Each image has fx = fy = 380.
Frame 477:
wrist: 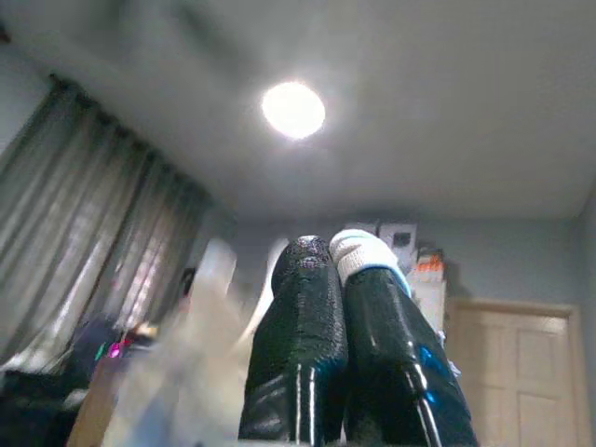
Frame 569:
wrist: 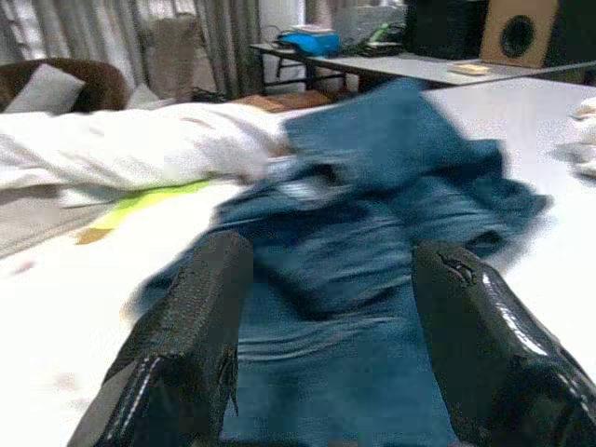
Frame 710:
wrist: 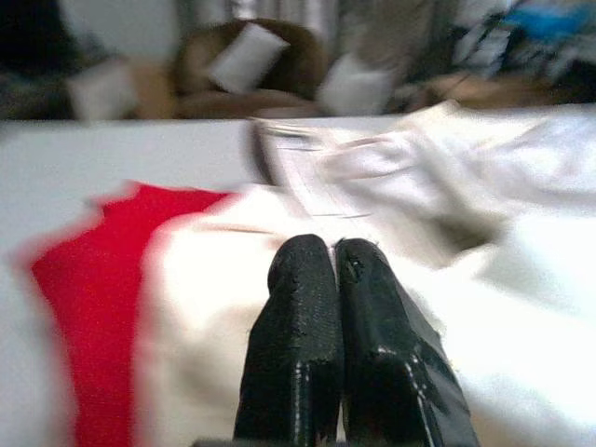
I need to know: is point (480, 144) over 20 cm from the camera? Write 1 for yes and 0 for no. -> 1
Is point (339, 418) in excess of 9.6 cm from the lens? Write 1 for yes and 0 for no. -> 0
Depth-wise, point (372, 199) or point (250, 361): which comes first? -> Point (250, 361) sits closer.
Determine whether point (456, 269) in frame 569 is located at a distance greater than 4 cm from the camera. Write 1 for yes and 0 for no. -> 1
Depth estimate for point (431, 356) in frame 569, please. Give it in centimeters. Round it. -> 9 cm.
